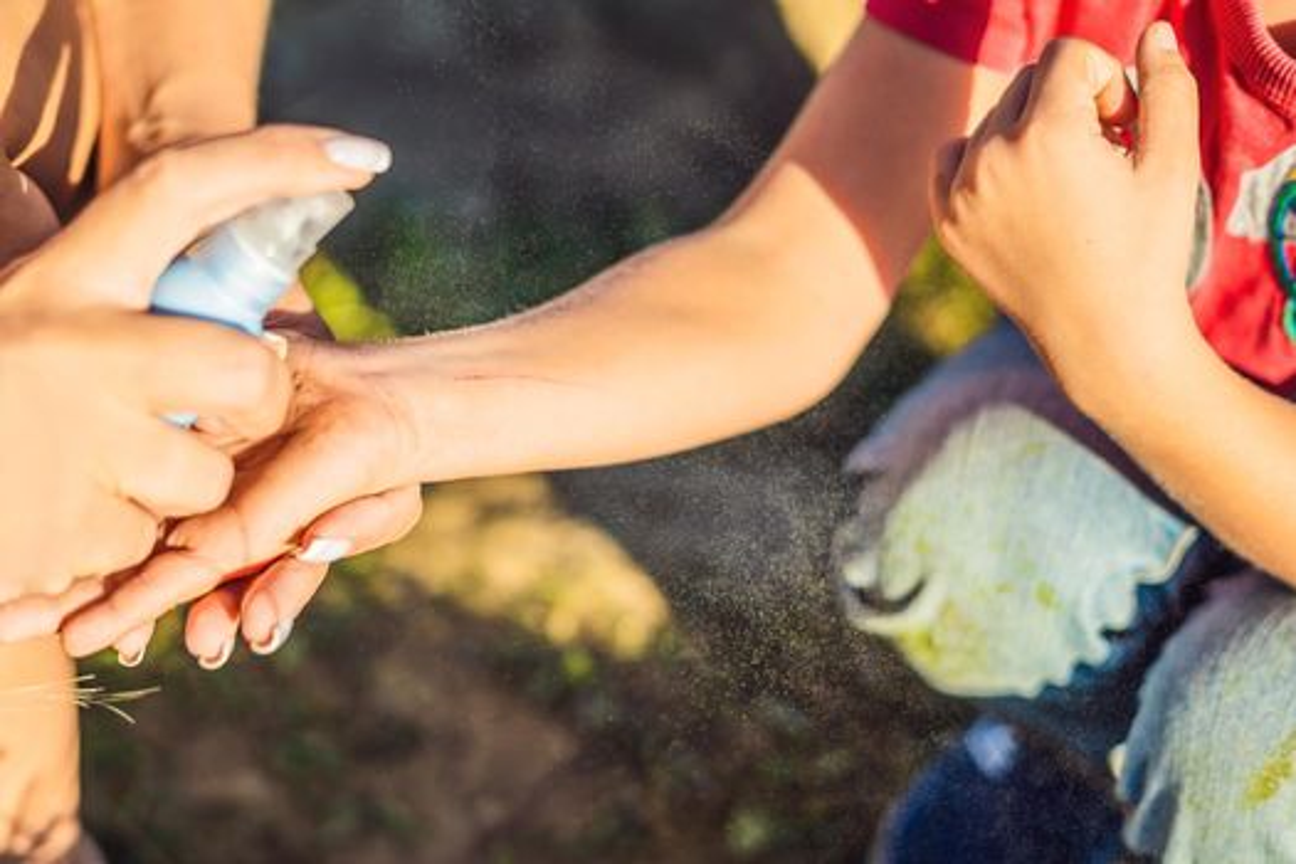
Question: Out of pixel x=107, y=75 and the bottle cap, which is closer in?
Answer: It's the bottle cap.

Question: Find the depth of the spray bottle at x=248, y=265.
Answer: The depth is 75.5 centimetres.

Question: Let me know the depth of pixel x=976, y=77.
Answer: About 91.1 centimetres from the camera.

Question: From the camera, how far is pixel x=1228, y=257?
Answer: 87.9 centimetres from the camera.

Question: Please report the distance between the lens and pixel x=43, y=77.
Answer: I'd say 98.5 centimetres.

